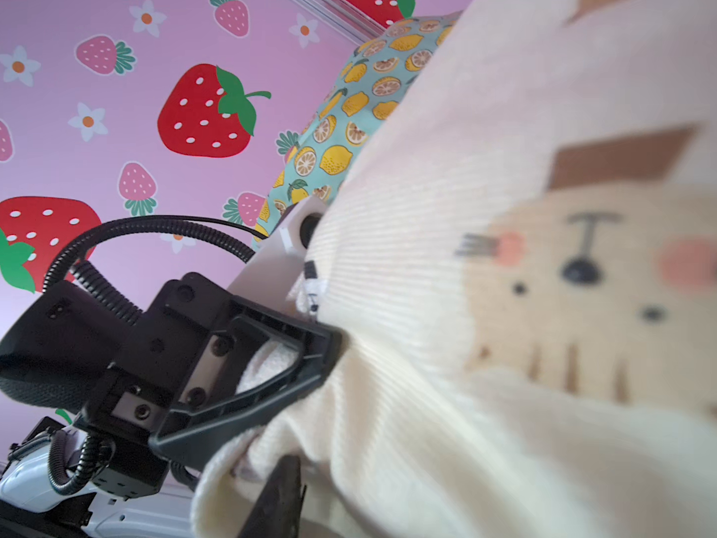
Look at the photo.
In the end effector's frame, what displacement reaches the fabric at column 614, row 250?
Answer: Relative to the gripper's fingertips, the fabric at column 614, row 250 is positioned 3.9 centimeters to the right, 7.1 centimeters up and 1.7 centimeters back.
